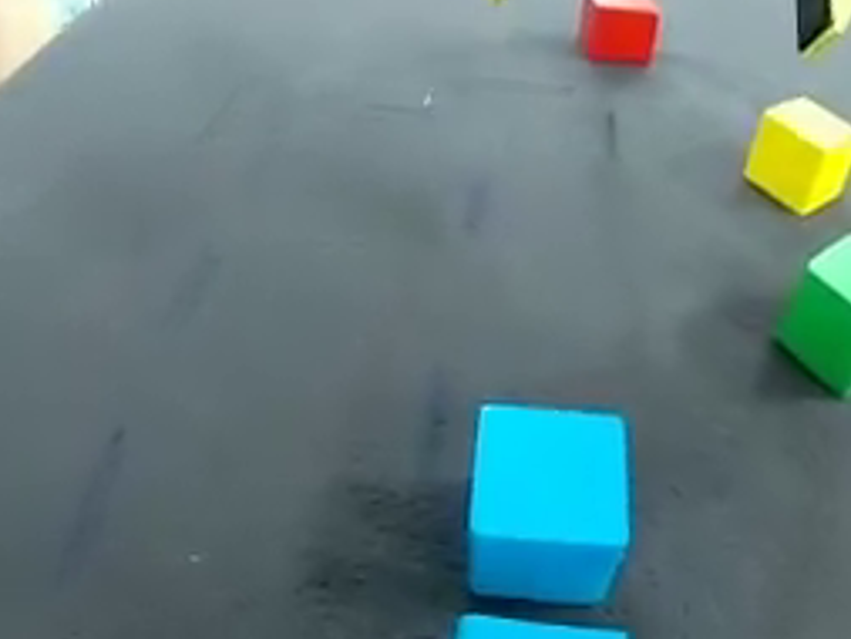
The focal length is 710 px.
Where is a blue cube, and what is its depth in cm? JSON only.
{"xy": [553, 469], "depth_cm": 13.8}
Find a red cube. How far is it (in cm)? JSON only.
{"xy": [620, 21], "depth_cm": 28.7}
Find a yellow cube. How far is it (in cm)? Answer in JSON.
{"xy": [805, 149], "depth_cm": 22.5}
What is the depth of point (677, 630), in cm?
15.1
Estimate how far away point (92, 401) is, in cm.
17.7
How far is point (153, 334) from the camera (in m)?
0.19
